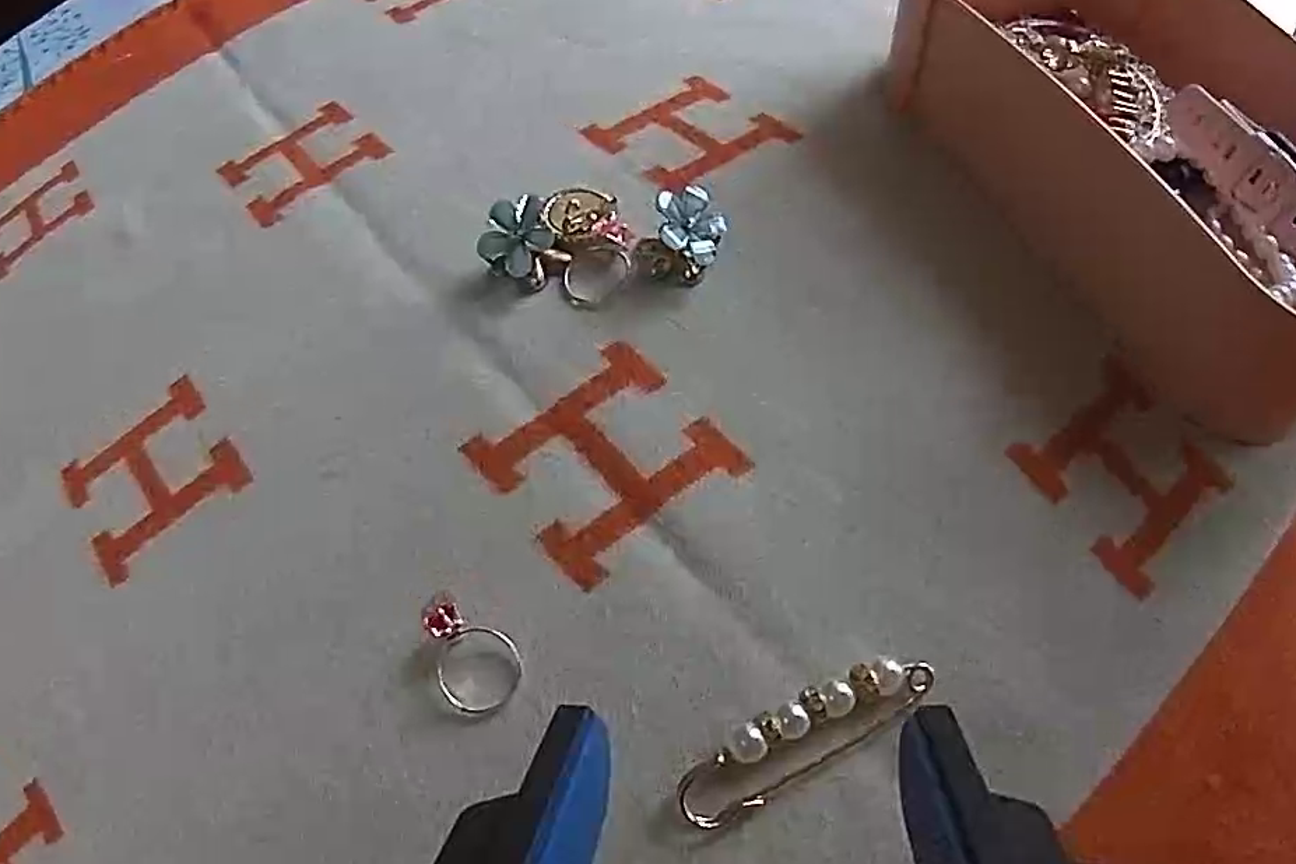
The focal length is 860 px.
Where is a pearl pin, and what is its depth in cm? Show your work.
Position in the image: (793, 719)
Endpoints: (677, 815), (914, 663)
Apparent size = √((914 − 677)² + (815 − 663)²) = 282 px
Physical size ≈ 5.4 cm
Depth = focal length × physical size ÷ apparent size = 860 × 5.4 ÷ 282 = 16.5 cm
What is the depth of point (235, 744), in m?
0.146
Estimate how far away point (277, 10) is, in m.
0.272
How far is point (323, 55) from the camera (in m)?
0.255
